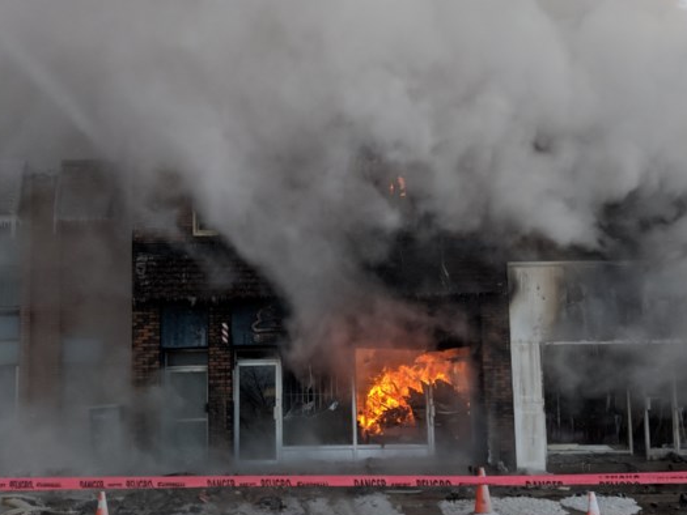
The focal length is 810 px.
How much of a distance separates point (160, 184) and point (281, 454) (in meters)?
4.51

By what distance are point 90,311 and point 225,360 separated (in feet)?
10.5

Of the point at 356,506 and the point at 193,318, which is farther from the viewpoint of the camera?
the point at 193,318

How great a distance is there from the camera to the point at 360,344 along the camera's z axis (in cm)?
1223

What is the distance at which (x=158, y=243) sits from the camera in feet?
40.5

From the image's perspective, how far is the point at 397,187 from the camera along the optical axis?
11.1 meters

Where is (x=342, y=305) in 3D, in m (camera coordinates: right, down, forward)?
(-0.02, 0.70, 11.83)

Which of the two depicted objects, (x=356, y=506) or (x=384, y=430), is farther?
(x=384, y=430)

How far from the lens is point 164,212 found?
1229 cm

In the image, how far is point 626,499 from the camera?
31.5 feet

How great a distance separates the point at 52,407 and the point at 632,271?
32.0 feet

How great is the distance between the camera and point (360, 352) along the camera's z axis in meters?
12.3

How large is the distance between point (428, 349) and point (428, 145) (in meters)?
3.47

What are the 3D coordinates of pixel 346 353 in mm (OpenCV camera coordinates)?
(36, 1462, 12330)

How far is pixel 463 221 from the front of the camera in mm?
11575

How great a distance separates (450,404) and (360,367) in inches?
60.4

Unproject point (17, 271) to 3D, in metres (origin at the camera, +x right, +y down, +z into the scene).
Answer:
(-5.88, 0.25, 14.44)

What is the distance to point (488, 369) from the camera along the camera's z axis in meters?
12.3

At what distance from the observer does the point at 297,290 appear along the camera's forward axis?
11761mm

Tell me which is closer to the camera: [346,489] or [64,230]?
[346,489]

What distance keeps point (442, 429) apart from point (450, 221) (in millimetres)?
3353
